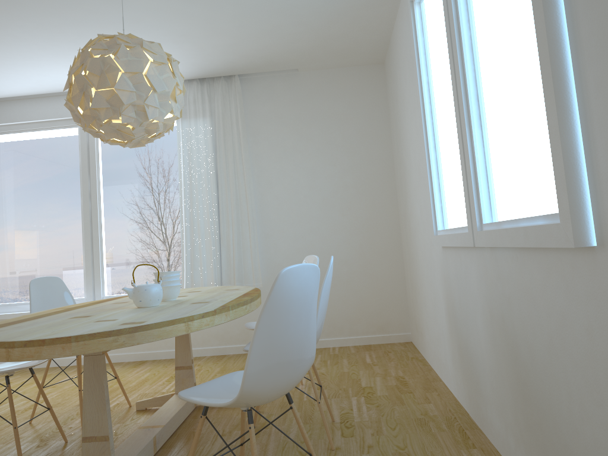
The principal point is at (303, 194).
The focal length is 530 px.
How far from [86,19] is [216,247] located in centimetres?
227

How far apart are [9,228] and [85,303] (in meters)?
2.82

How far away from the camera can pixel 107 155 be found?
17.7ft

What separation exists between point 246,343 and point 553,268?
3899 millimetres

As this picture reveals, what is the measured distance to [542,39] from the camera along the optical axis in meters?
1.38

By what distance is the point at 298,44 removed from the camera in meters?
4.55

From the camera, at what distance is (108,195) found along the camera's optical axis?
5.34 metres

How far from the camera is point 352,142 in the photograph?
16.9ft

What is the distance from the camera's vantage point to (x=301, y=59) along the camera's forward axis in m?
4.92

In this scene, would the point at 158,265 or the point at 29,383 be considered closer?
the point at 29,383

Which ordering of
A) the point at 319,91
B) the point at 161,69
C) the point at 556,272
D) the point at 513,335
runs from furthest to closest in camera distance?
the point at 319,91
the point at 161,69
the point at 513,335
the point at 556,272

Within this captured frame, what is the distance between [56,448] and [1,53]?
3.09 meters

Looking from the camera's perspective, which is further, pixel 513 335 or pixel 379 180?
pixel 379 180

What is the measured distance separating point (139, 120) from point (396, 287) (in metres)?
3.12

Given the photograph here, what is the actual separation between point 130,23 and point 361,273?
9.70ft

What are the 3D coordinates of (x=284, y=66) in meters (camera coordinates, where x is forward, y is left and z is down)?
(5.07, 0.19, -1.24)

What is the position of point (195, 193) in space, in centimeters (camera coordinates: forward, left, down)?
(511, 105, -1)

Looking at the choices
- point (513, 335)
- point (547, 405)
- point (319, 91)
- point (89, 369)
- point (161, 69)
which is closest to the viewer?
point (547, 405)

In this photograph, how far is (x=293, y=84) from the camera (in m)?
5.24

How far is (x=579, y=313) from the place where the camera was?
140cm

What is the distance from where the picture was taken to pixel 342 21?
13.6 feet

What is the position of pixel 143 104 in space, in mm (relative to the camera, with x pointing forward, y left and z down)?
(2692, 820, -464)

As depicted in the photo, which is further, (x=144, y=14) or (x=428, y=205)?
(x=144, y=14)
